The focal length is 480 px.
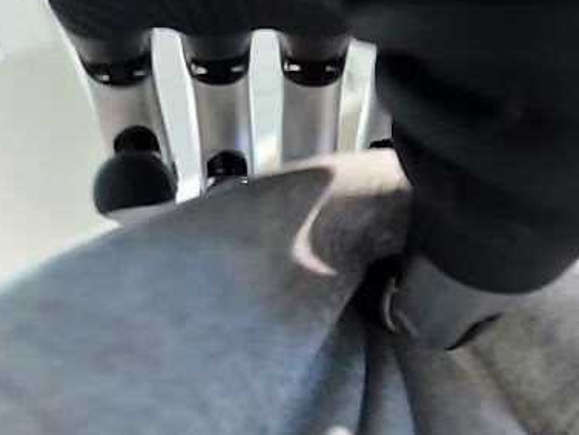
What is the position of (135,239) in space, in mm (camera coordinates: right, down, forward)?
(-28, 4, 87)

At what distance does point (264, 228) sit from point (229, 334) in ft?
0.087

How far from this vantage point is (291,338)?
8.6 cm

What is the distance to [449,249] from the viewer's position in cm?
7.8

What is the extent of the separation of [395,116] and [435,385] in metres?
0.056

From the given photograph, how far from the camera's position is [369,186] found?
0.106 meters

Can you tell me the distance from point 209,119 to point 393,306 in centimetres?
8.6

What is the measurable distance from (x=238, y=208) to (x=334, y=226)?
0.80 inches

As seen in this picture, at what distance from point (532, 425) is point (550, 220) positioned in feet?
0.147

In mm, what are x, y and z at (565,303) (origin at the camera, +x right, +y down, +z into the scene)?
(51, 16, 87)

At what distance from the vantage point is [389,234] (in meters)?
0.105

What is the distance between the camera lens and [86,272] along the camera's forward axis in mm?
79

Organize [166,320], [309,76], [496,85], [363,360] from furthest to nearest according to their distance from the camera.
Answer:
[309,76]
[363,360]
[166,320]
[496,85]

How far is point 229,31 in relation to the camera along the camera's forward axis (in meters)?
0.090

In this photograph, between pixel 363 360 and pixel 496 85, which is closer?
pixel 496 85

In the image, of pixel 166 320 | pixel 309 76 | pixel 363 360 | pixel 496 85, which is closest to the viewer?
pixel 496 85

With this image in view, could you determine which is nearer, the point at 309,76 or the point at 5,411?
the point at 5,411

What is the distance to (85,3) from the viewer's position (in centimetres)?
8.8

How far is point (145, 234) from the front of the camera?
0.089 meters

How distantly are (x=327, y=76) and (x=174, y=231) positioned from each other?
0.066 m

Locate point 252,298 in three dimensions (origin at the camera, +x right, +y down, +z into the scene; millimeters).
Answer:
(-7, 15, 86)

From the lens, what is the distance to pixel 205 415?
2.74 inches

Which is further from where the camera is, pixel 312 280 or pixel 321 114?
pixel 321 114
